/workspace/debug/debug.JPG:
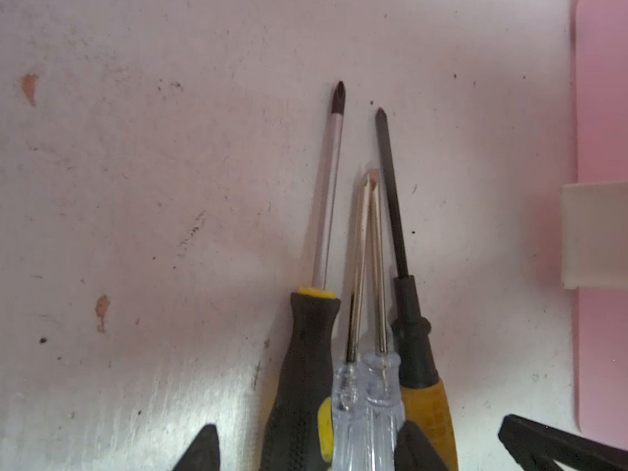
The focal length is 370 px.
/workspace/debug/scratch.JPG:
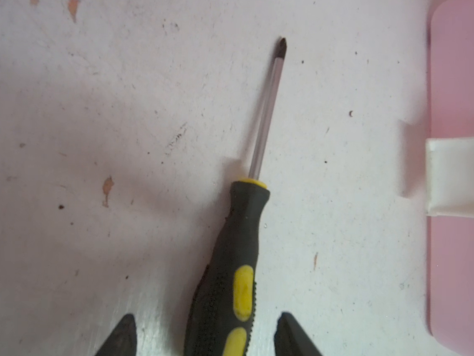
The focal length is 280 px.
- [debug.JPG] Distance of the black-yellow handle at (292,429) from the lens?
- Estimated at 12cm.
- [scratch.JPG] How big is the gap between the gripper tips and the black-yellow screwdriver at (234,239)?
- The black-yellow screwdriver at (234,239) is 4cm away.
